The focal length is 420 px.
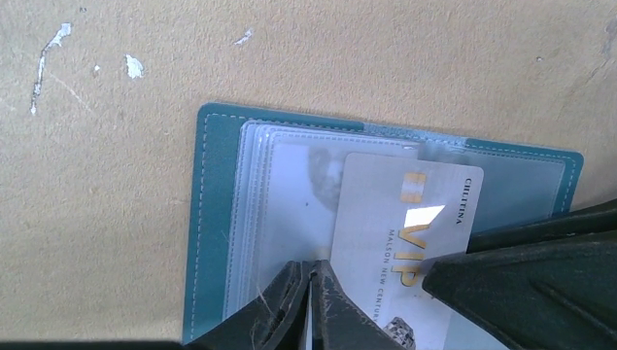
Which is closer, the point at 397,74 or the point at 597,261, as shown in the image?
the point at 597,261

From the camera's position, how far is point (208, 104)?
0.145 metres

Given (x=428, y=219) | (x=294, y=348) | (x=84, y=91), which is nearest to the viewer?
(x=294, y=348)

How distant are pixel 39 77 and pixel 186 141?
0.154 feet

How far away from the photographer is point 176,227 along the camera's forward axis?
0.498 feet

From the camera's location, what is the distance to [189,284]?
156mm

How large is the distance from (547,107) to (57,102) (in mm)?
183

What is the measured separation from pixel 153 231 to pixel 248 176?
0.039 m

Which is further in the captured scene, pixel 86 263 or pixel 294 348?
pixel 86 263

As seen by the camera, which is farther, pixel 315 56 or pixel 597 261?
pixel 315 56

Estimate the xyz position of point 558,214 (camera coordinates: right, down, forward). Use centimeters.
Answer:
(11.1, 1.7, 17.9)

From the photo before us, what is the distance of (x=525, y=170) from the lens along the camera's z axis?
171 mm

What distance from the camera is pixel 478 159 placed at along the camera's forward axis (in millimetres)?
165

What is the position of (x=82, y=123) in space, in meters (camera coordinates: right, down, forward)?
(-0.073, -0.016, 0.139)

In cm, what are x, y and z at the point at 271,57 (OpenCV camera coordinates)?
(-1.2, -4.0, 14.7)

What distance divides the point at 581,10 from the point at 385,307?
0.144 metres

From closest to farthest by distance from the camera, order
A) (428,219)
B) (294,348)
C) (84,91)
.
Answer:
(294,348) → (84,91) → (428,219)

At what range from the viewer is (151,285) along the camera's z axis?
15.4 cm

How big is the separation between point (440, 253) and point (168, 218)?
106 mm

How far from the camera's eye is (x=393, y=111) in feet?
0.521

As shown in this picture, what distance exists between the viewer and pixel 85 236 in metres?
0.146

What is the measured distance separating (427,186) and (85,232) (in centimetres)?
12.5

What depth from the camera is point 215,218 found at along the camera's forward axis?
152 mm
